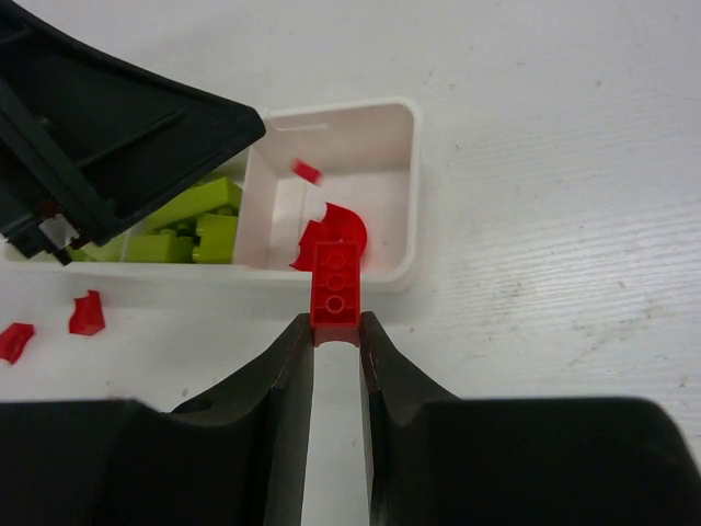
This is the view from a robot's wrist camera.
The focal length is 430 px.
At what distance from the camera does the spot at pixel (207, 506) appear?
Roughly 4.7 cm

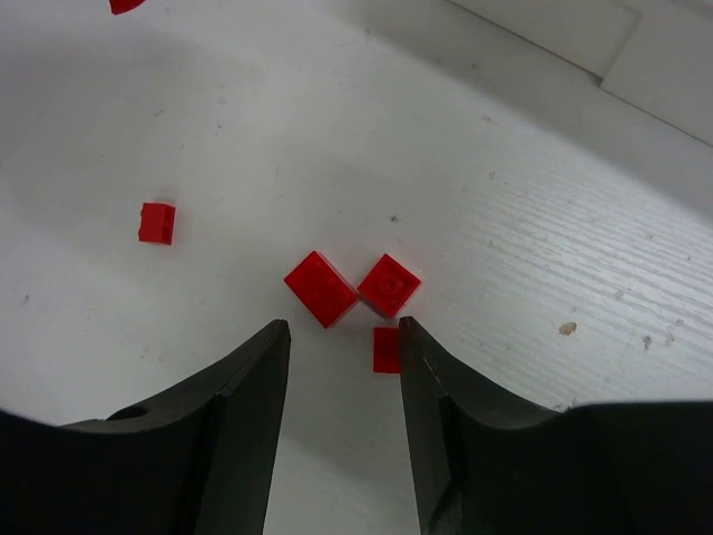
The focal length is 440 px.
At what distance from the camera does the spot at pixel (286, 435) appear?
Roughly 16.4 cm

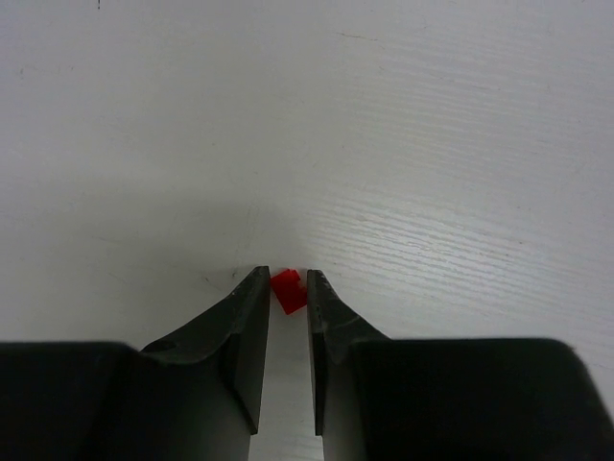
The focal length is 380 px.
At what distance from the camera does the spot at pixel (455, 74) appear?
Roughly 16.0 cm

